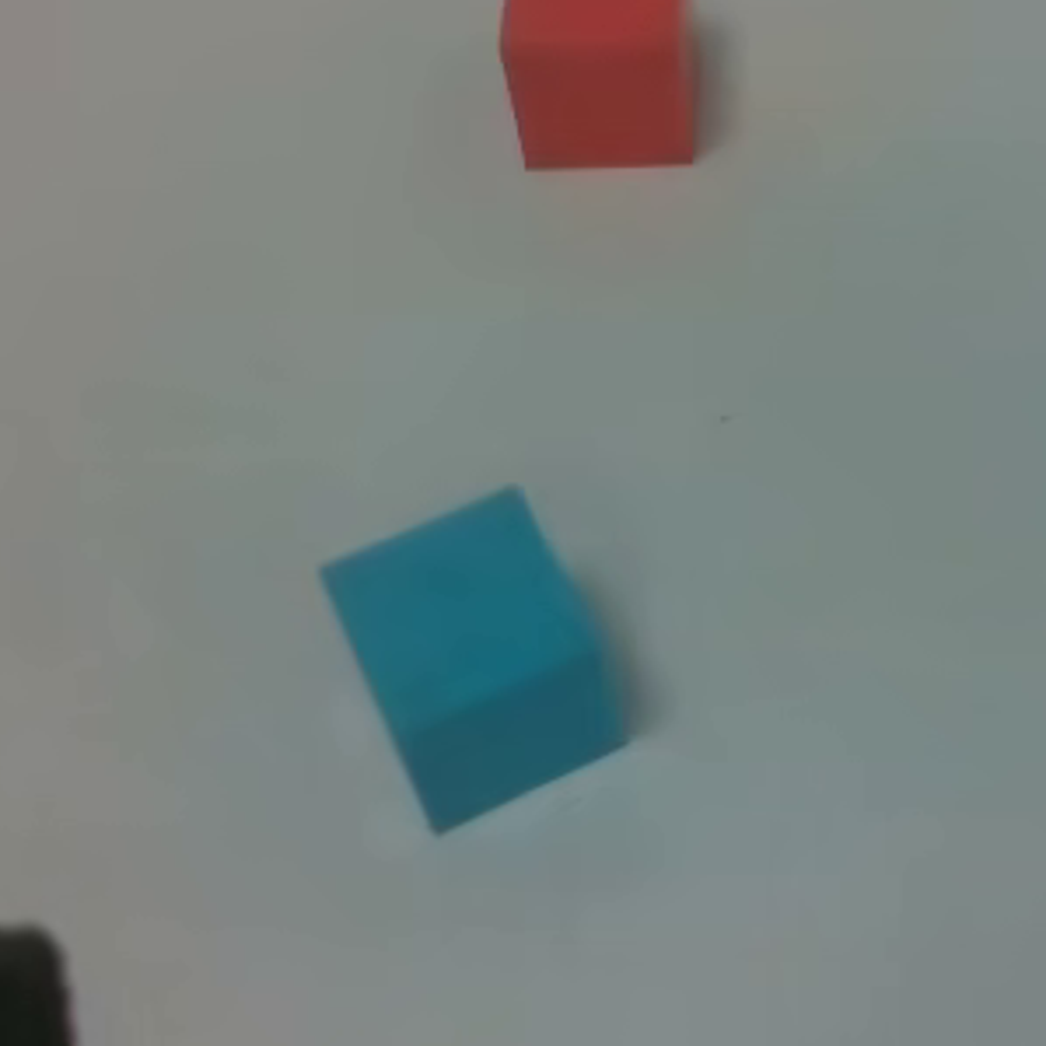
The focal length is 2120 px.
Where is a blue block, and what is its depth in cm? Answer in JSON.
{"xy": [474, 652], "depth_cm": 37.7}
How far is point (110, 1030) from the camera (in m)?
0.375
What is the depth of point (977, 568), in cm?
43.0
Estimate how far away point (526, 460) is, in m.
0.453
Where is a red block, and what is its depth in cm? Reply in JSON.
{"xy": [599, 43], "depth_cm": 47.2}
